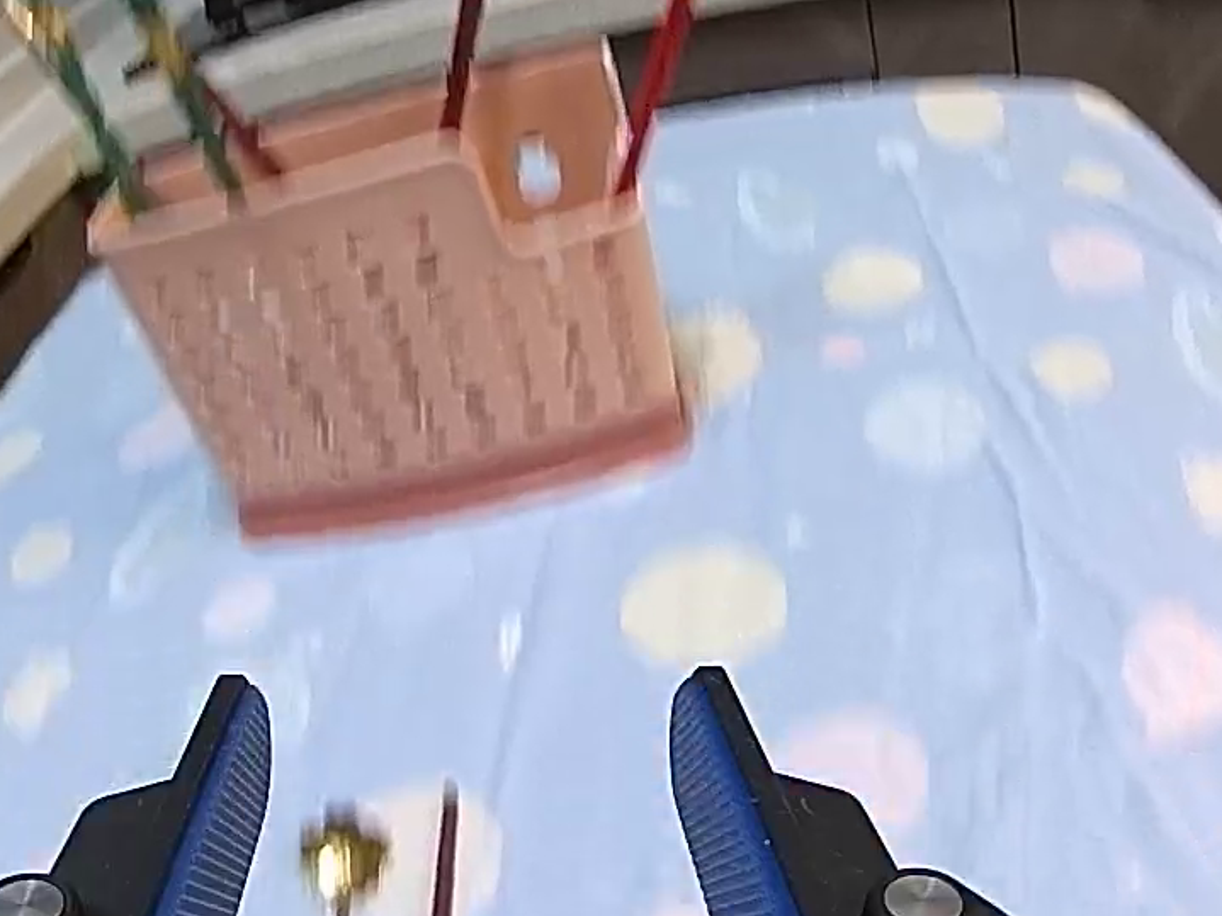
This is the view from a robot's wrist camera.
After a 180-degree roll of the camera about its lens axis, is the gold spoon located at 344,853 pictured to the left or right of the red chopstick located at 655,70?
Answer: Right.
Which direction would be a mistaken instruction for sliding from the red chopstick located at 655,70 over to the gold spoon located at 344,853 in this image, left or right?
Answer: Right.
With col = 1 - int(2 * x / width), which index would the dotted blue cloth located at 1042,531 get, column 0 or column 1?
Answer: Column 0.
